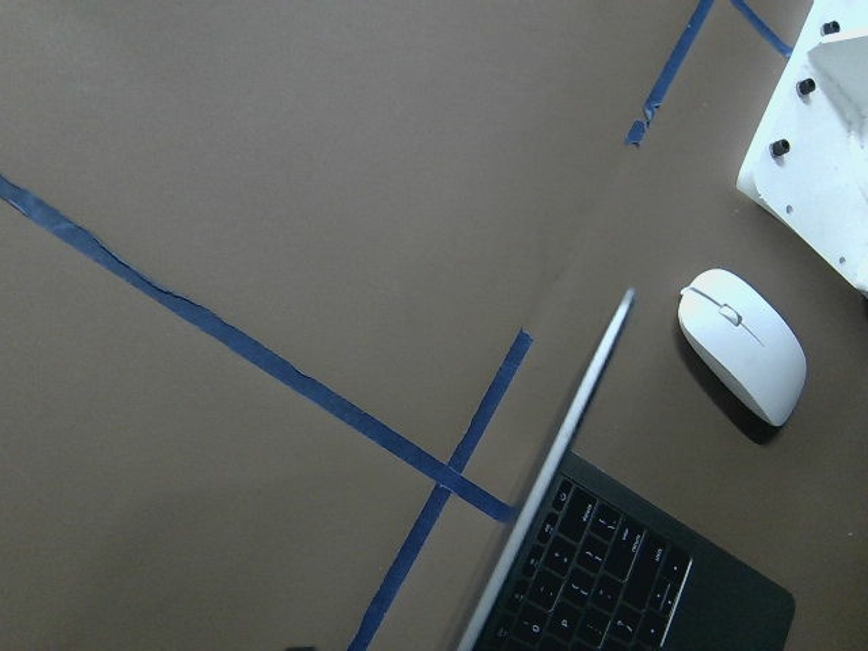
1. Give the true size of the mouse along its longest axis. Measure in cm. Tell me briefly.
around 10.7 centimeters
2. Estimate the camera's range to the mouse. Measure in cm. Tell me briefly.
Looks like 39.5 centimeters.
